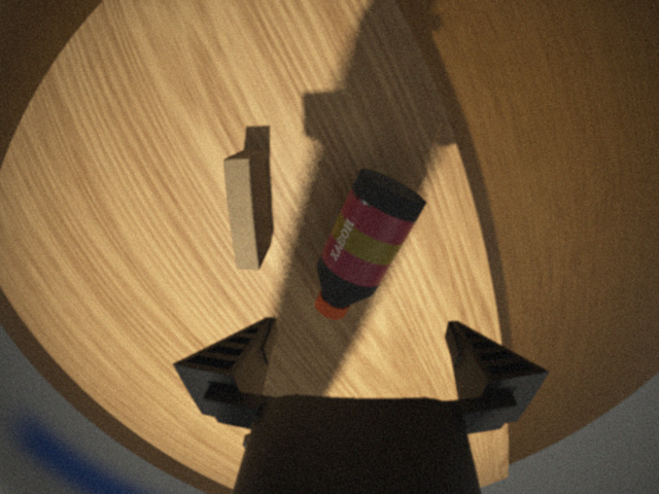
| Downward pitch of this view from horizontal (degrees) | 63 |
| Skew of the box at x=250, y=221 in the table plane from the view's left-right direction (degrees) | 90 |
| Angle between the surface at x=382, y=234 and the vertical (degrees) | 87 |
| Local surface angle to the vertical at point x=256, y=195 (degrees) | 0 |
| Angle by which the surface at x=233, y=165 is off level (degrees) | 2 |
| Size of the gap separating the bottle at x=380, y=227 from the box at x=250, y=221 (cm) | 4.5 |
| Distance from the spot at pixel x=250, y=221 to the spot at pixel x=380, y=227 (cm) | 9.4 |
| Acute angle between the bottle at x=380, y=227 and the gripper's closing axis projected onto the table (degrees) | 66 |
